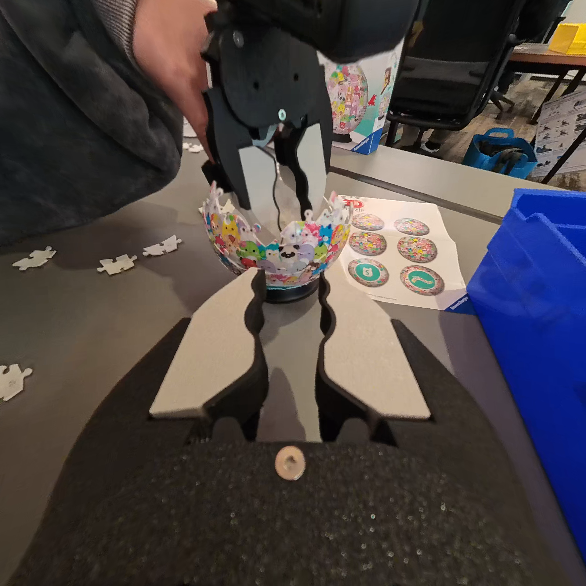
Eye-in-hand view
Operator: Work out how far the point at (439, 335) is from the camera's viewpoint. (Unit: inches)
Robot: approximately 8.8 inches
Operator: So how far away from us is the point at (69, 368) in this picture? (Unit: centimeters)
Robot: approximately 20.2 centimeters
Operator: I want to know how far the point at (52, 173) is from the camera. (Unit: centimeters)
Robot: approximately 22.8 centimeters
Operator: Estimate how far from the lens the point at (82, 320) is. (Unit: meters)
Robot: approximately 0.232 meters
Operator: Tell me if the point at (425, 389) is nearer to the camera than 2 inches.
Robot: no
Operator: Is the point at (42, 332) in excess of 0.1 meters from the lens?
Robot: yes
